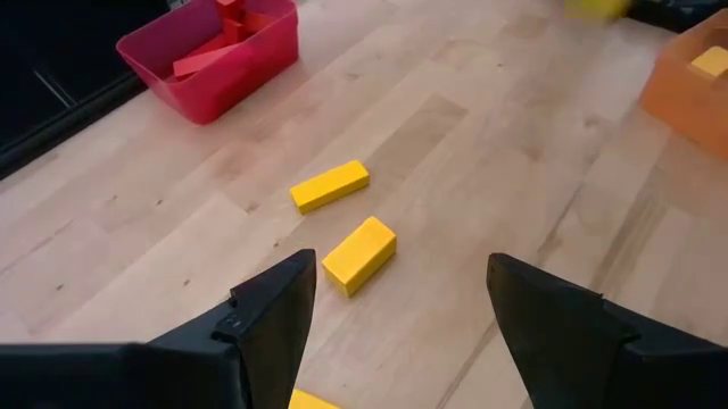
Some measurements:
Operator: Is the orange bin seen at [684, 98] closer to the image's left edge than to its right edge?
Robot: no
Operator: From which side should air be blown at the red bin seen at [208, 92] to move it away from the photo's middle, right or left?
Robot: right
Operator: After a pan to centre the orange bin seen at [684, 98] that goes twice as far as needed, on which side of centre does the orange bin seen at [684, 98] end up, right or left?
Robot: left
